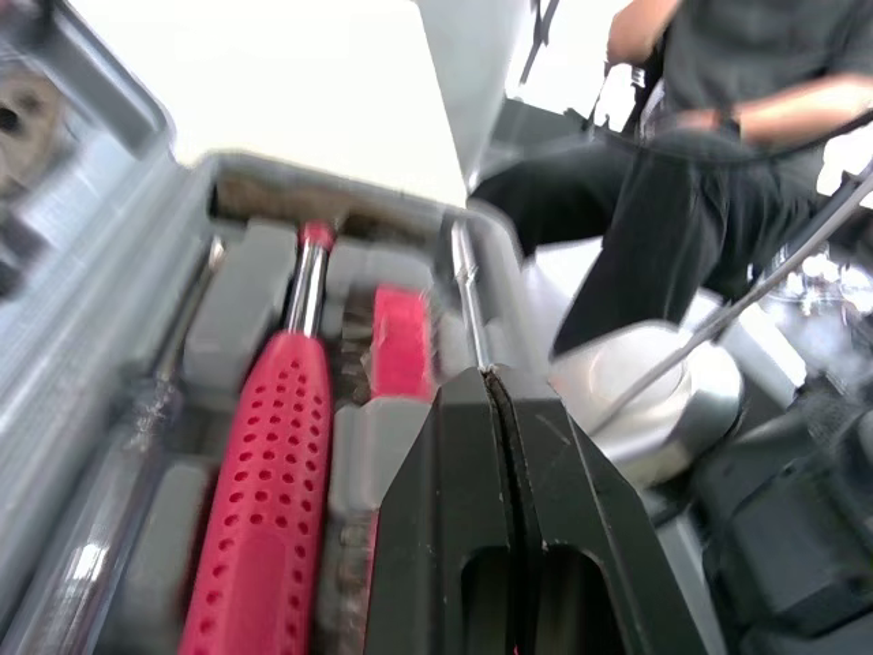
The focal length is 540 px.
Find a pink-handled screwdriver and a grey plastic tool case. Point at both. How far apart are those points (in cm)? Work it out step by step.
Pink-handled screwdriver: pixel (259, 558), depth ≈ 10.2 cm
Grey plastic tool case: pixel (123, 225), depth ≈ 15.5 cm
Offset in the image plane ≈ 9.4 cm
Depth offset = 15.5 - 10.2 = 5.3 cm
Distance = sqrt(offset in the image plane^2 + depth offset^2) = sqrt(9.4^2 + 5.3^2) = 10.8 cm
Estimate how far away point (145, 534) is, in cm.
10.4
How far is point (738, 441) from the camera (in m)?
0.292
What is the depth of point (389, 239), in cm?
20.4
